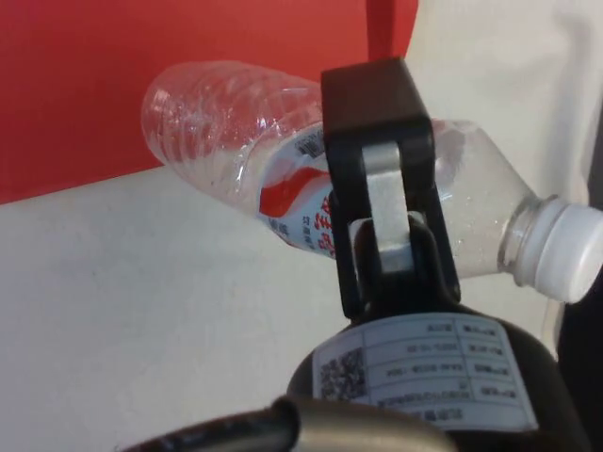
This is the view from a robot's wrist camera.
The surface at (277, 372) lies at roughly 66.6 centimeters from the camera.
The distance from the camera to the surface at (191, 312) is 58.1 centimeters.
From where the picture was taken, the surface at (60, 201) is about 47.7 centimeters away.
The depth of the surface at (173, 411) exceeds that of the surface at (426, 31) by 16.7 centimeters.
